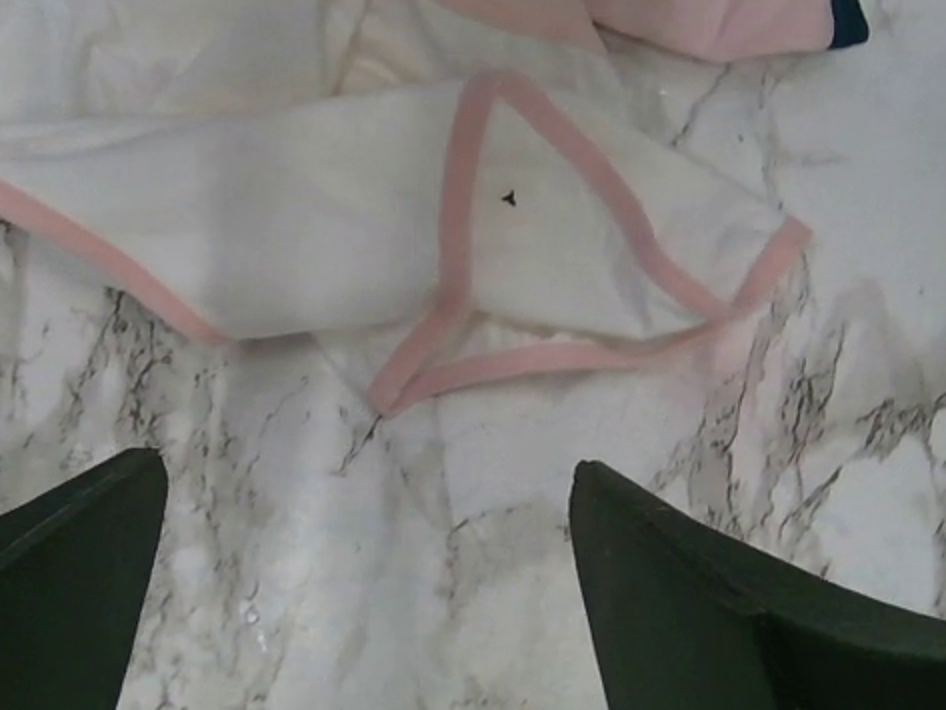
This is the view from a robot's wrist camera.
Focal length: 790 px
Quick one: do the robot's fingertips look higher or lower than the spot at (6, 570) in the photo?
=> In the photo, the robot's fingertips appear higher than the spot at (6, 570).
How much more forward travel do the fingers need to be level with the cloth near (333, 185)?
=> Estimated 9.5 cm.
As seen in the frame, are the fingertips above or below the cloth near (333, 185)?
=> The fingertips appear below the cloth near (333, 185) in the frame.
